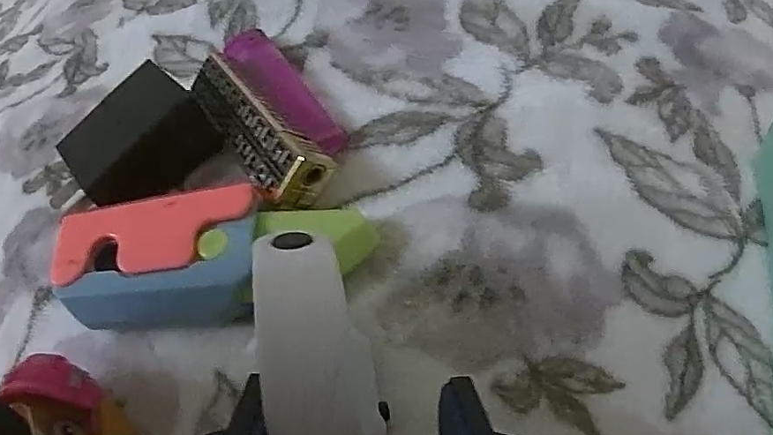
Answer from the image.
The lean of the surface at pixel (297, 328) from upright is 79°.
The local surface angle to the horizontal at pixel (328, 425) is 36°.
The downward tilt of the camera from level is 55°.
